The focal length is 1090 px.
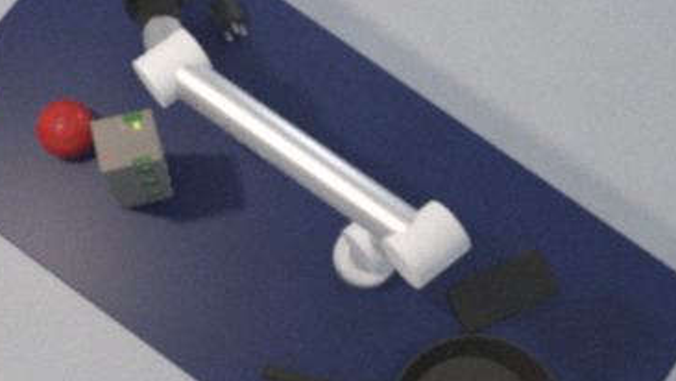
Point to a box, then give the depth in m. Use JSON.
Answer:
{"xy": [132, 158], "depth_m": 1.272}

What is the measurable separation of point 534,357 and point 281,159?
0.475m

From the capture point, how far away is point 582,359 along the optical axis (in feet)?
4.904

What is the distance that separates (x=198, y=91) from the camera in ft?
4.017

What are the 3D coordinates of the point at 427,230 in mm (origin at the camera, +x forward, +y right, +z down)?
(1139, 92, 41)

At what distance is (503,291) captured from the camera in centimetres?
149.6

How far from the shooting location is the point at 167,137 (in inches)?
59.34

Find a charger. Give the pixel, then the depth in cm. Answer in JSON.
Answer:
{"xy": [228, 15], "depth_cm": 150.9}

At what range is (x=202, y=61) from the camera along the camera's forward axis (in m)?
1.242

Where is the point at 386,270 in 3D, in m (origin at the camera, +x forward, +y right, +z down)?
(1.461, 0.065, 0.107)

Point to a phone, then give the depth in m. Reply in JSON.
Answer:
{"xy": [501, 291], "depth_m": 1.496}

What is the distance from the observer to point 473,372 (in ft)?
4.836

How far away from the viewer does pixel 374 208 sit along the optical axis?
3.804 ft

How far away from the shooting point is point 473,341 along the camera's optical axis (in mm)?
1450
